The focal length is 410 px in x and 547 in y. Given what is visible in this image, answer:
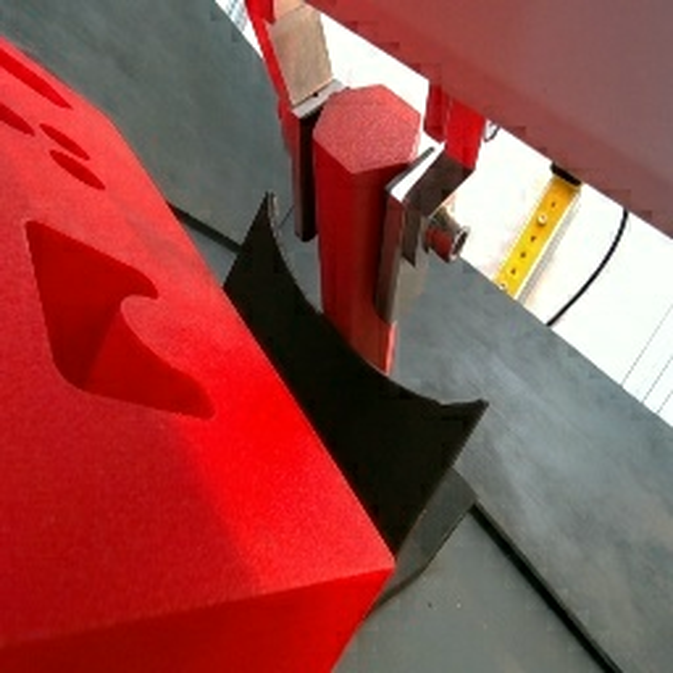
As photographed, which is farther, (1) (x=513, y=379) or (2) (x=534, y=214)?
(2) (x=534, y=214)

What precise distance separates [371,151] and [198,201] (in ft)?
1.125

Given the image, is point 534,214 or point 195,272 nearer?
point 195,272

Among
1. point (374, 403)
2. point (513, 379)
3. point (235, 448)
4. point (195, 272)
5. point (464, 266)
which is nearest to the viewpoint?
point (235, 448)

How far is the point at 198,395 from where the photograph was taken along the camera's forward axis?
0.077 meters

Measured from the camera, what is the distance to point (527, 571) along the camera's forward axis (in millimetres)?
322

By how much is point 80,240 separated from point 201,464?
5.1cm

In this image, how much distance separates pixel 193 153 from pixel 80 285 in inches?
14.20

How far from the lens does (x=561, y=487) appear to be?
344mm

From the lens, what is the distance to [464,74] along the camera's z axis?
6.7 centimetres

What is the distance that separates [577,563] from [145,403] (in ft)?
1.133

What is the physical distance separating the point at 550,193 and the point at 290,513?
562 mm

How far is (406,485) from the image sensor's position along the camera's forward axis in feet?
0.454

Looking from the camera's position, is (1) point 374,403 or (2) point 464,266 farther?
(2) point 464,266

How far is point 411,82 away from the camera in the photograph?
0.684 m

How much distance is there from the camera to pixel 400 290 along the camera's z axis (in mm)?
121

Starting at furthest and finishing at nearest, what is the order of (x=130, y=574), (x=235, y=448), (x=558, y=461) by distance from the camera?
(x=558, y=461) → (x=235, y=448) → (x=130, y=574)

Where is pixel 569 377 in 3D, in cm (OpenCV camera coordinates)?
(24.1, 2.9, 40.8)

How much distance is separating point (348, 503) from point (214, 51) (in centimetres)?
46.9

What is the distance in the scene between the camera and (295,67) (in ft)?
0.375

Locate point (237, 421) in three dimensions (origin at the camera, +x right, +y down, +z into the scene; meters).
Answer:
(-0.017, 0.011, 0.076)

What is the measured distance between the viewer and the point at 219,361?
0.089 m

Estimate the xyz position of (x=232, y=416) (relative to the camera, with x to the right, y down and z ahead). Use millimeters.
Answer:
(-18, 11, 76)
